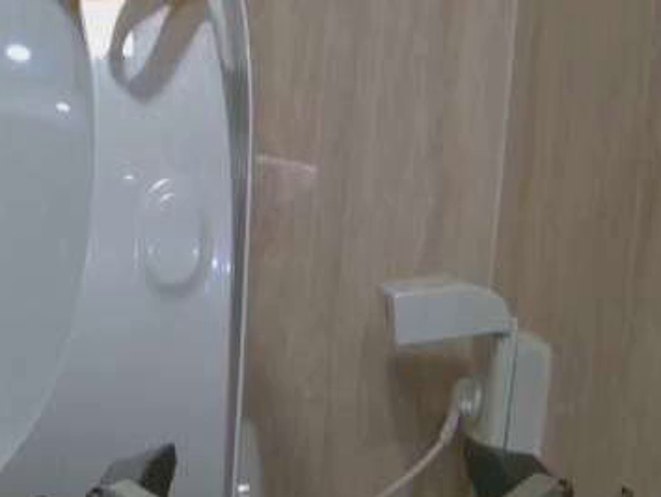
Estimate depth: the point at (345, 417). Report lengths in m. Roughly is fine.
0.67 metres.
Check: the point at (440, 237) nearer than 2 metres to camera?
Yep.
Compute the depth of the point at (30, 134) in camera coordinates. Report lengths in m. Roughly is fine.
0.40 metres.
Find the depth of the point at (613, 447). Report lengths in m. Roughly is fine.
0.48 metres.
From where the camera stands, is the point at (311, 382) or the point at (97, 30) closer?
The point at (97, 30).
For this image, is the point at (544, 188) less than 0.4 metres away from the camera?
Nope.
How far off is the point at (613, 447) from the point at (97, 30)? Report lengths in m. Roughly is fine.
0.44 metres.
